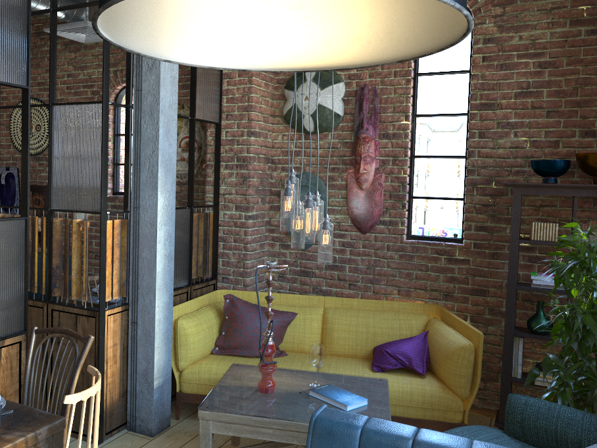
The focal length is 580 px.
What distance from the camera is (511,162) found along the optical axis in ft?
13.7

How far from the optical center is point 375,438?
2.00 meters

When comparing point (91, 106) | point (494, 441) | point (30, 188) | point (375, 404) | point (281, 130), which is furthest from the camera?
point (30, 188)

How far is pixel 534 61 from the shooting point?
4098mm

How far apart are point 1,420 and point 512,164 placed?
3.52 metres

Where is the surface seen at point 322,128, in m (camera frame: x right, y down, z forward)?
(0.18, -0.75, 4.60)

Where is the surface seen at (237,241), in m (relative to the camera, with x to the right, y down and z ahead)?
(-0.49, 0.14, 4.62)

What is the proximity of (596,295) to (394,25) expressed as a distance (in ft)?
8.90

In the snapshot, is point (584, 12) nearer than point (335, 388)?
No

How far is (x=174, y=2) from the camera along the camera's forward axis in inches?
38.7

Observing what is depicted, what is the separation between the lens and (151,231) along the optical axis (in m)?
3.54

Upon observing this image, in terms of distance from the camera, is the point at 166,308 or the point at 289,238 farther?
the point at 289,238

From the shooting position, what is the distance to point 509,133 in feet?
13.7

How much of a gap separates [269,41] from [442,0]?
0.48 m

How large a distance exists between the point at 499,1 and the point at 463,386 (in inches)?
102

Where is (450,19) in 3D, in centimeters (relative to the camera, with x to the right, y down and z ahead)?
(22, -30, 87)

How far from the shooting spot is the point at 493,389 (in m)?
4.33

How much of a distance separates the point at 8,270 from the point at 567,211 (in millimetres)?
3495

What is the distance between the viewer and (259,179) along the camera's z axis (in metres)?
4.70

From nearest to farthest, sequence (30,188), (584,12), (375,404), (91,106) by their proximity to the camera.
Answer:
(375,404) → (91,106) → (584,12) → (30,188)

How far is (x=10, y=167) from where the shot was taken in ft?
19.6

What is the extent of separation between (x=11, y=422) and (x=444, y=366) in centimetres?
261

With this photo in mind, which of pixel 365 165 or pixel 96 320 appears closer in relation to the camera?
pixel 96 320
